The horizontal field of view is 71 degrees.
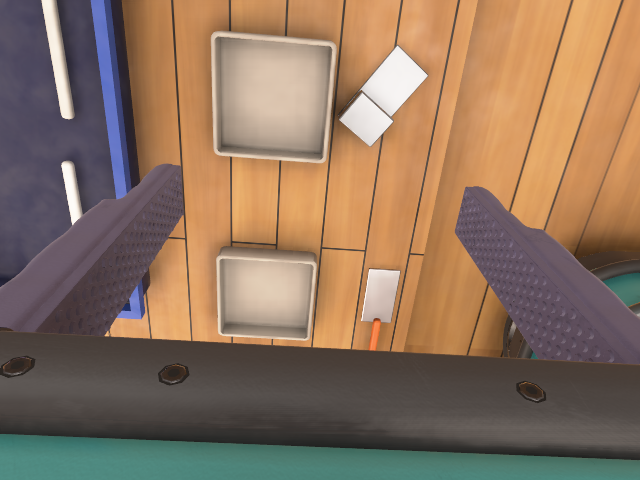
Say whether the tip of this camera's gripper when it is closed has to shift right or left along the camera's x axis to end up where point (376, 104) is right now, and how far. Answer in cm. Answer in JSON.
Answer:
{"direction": "right", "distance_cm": 6.1}

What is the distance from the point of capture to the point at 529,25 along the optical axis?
0.535m

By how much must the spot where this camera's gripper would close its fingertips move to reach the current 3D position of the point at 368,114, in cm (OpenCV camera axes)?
(5.2, -12.1, 28.8)

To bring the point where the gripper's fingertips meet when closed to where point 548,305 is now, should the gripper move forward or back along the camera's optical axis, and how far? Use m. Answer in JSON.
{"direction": "back", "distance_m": 0.075}

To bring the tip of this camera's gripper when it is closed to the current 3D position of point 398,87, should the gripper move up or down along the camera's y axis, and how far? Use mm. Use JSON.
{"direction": "up", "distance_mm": 154}

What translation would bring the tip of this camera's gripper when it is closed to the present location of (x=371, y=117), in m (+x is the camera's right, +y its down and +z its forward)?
(0.056, -0.118, 0.290)

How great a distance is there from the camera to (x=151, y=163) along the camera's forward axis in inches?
21.41

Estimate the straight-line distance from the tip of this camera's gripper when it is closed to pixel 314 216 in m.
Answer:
0.371

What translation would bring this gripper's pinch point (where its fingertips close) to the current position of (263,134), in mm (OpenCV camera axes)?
(-68, -106, 318)

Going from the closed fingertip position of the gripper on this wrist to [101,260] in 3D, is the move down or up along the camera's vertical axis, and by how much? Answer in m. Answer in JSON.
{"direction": "down", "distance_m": 0.024}

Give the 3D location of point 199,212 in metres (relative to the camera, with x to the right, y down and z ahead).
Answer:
(-0.155, -0.035, 0.574)

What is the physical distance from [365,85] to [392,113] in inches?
1.78

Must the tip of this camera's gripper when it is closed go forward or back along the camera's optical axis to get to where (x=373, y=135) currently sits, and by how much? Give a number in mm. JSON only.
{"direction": "forward", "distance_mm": 299}

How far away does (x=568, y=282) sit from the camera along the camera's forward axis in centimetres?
13.0

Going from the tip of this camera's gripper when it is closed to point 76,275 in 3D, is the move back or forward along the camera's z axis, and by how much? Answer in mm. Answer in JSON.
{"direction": "back", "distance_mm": 94}

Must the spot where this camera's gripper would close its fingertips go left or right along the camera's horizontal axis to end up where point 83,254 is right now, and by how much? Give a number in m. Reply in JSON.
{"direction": "left", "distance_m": 0.066}

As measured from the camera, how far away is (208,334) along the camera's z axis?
0.661m

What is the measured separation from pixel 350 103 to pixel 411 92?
7.3cm

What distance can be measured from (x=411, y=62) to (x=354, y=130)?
0.316 feet

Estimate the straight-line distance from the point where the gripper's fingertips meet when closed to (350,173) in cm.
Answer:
35.3
